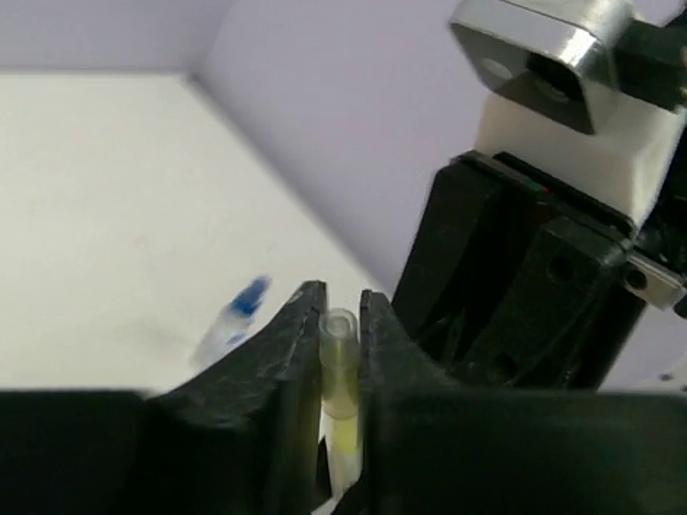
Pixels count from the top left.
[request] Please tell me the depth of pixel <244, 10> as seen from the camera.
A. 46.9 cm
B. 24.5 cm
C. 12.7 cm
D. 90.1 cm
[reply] D
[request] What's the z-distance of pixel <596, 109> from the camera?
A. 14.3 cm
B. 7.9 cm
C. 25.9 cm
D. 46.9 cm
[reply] A
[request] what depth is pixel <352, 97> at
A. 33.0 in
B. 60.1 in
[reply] A
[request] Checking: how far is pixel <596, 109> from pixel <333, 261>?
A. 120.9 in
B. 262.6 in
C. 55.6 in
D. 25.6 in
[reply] D
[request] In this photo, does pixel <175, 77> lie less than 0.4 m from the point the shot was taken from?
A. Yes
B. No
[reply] B
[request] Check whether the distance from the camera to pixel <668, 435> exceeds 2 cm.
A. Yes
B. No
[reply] A
